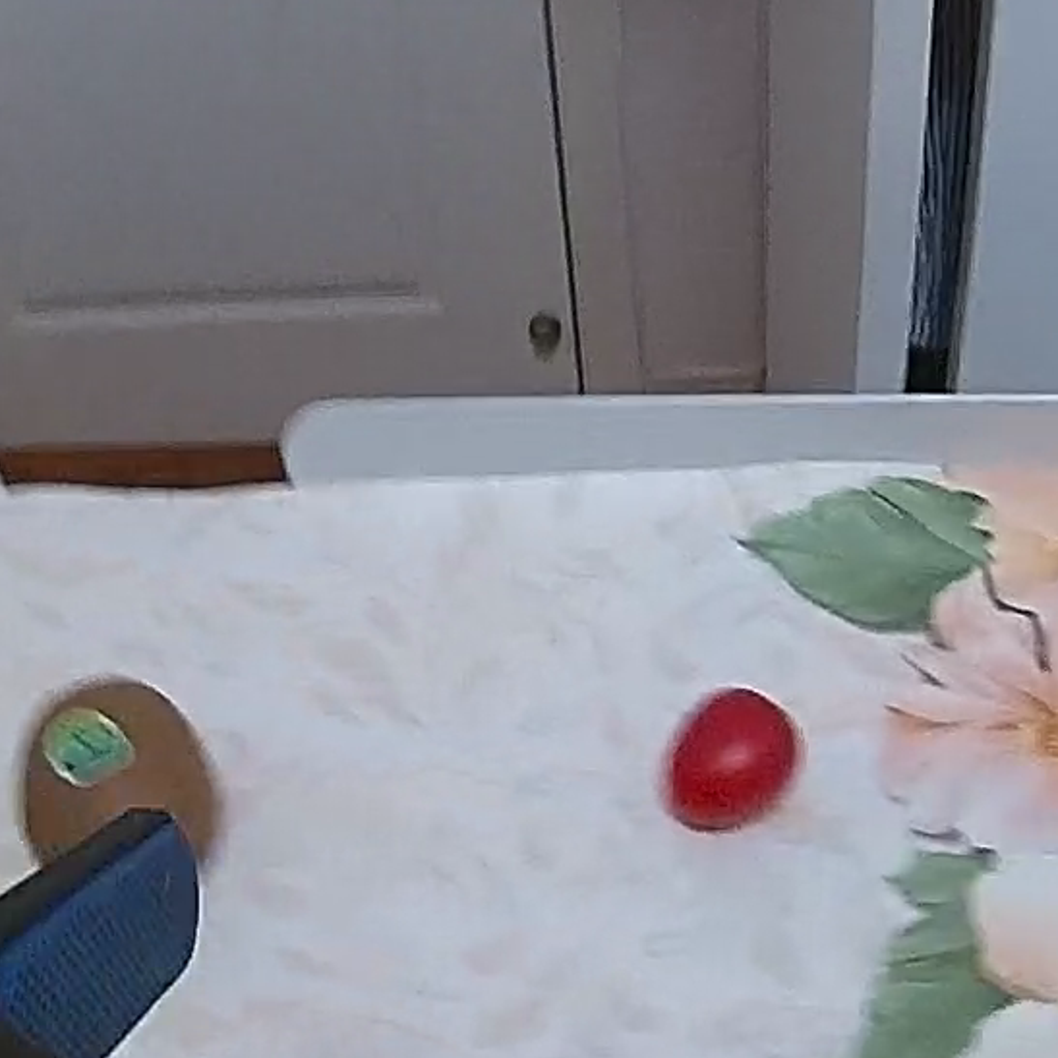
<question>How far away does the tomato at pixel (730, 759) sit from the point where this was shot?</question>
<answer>0.342 meters</answer>
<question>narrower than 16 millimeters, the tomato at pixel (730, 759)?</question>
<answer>no</answer>
